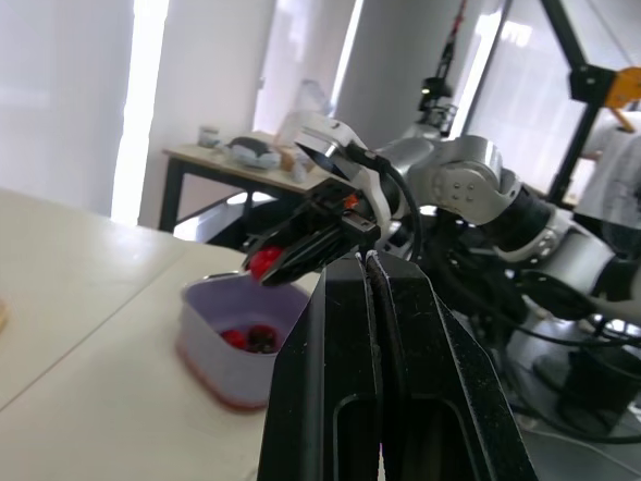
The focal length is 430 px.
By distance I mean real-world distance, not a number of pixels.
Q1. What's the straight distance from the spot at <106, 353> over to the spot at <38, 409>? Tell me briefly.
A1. Somewhere around 0.087 m.

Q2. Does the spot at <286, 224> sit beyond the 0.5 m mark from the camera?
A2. no

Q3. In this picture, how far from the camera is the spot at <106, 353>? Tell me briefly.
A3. Roughly 0.437 m.

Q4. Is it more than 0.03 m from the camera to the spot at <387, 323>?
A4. yes

